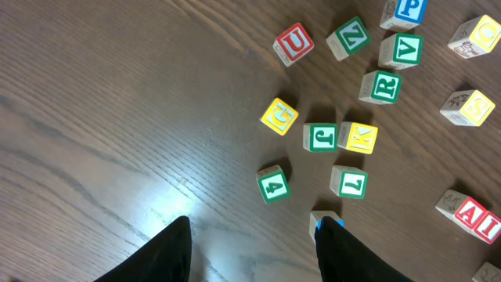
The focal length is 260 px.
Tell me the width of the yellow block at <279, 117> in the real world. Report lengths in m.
Approx. 0.03 metres.
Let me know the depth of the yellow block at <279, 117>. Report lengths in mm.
Approx. 268 millimetres.
